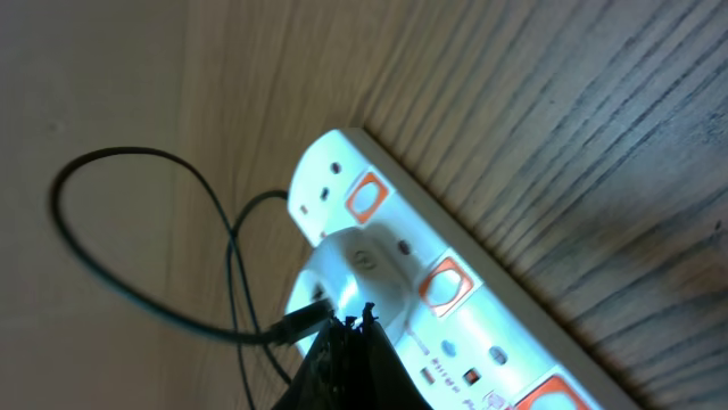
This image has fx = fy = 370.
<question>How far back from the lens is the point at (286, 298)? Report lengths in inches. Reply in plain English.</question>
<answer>Relative to the camera, the point at (286, 298) sits at a depth of 12.1 in.</answer>
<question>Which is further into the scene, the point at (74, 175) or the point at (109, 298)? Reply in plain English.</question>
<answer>Depth comparison of the point at (74, 175) and the point at (109, 298): the farther is the point at (109, 298).</answer>
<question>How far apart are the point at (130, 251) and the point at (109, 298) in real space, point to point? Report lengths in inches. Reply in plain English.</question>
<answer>The vector from the point at (130, 251) to the point at (109, 298) has a length of 4.7 in.</answer>
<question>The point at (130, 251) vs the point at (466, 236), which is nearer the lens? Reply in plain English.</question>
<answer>In this photo, of the point at (130, 251) and the point at (466, 236), the one closer to the camera is the point at (466, 236).</answer>
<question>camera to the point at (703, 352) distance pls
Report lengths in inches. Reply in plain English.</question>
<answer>In this image, the depth of the point at (703, 352) is roughly 4.4 in.</answer>
